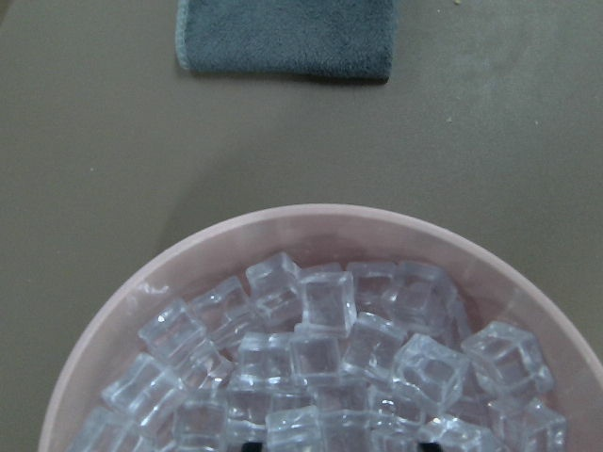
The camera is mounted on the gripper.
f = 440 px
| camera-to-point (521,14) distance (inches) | 9.6 |
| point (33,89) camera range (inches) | 10.6 |
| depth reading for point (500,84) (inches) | 9.6 |
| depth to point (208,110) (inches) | 10.1 |
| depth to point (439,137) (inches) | 9.6 |
